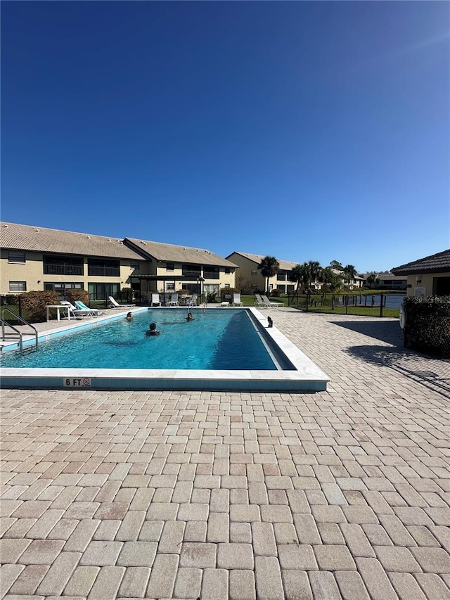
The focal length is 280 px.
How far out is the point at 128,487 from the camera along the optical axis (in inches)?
104

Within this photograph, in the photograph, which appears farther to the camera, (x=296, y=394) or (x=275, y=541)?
(x=296, y=394)

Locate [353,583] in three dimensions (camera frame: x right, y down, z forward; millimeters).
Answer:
(815, 1799, 1784)

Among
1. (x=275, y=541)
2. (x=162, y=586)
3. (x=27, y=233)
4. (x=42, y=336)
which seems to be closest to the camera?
(x=162, y=586)

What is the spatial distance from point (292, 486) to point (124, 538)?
1.50m

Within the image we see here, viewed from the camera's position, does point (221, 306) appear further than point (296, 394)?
Yes

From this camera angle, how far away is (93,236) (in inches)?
1400

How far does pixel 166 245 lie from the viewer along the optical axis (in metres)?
43.3

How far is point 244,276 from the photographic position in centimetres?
5469

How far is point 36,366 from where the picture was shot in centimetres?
809

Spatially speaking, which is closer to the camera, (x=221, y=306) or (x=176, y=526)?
(x=176, y=526)

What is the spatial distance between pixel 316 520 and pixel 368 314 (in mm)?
19915

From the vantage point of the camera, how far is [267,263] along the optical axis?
49.0 meters

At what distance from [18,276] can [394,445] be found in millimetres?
31208

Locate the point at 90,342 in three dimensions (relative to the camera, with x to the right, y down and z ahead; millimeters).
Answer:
(-5397, 1691, 11266)

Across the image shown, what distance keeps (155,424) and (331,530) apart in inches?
96.9

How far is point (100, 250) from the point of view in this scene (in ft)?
105

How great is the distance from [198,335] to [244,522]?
1108cm

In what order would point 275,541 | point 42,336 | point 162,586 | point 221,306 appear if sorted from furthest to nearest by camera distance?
point 221,306 > point 42,336 > point 275,541 > point 162,586

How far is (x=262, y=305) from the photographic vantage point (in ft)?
85.5

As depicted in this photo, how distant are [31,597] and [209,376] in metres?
3.77

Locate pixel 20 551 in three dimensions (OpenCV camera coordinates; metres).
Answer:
(-1.47, 1.81, 2.02)

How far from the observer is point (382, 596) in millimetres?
1705
